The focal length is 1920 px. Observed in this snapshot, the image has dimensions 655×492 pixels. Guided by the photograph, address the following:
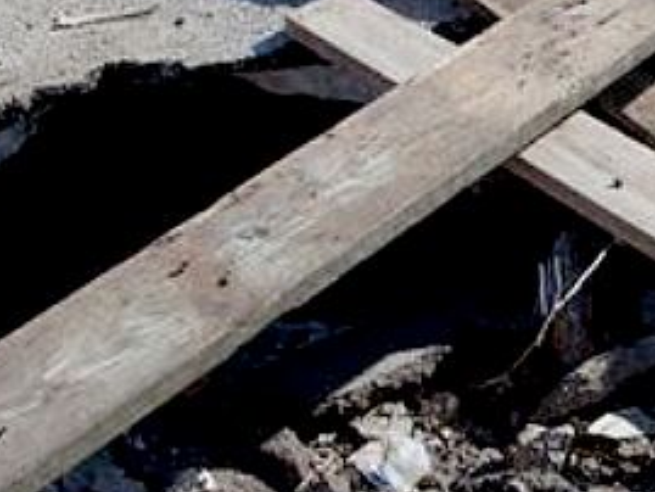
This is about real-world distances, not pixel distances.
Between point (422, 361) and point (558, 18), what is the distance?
0.87 meters

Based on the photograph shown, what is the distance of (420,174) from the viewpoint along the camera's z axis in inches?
159

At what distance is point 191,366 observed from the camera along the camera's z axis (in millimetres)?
3684

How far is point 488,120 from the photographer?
419 cm

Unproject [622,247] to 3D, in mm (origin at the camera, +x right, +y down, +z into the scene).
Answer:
(689, 3, 4457)

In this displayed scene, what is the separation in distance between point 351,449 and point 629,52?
110 centimetres

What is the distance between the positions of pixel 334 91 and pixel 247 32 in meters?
0.32

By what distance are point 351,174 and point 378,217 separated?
6.0 inches

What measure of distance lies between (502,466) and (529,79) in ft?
2.85

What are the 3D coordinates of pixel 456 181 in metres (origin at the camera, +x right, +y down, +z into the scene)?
(0.27, -0.14, 4.07)

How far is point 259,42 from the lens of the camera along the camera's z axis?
488 cm

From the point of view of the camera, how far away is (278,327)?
15.7 feet

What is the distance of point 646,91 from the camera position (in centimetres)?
447

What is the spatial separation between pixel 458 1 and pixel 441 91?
0.64 metres

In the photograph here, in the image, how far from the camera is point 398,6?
16.4 ft

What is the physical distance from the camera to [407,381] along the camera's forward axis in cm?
445

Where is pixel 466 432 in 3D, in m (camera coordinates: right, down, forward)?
(0.32, 0.42, 4.37)

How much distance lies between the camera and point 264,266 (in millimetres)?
3858
